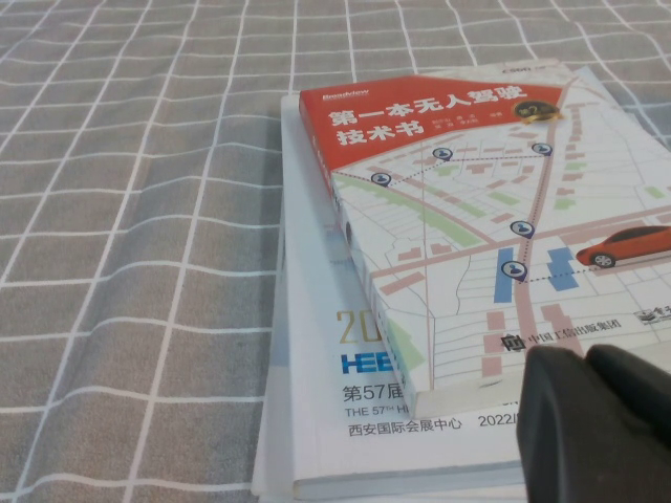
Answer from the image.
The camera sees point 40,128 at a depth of 17.7 inches.
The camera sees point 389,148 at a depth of 13.6 inches.
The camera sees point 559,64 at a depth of 16.2 inches.
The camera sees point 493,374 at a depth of 9.0 inches.
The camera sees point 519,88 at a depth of 15.3 inches.
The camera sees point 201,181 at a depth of 14.9 inches.
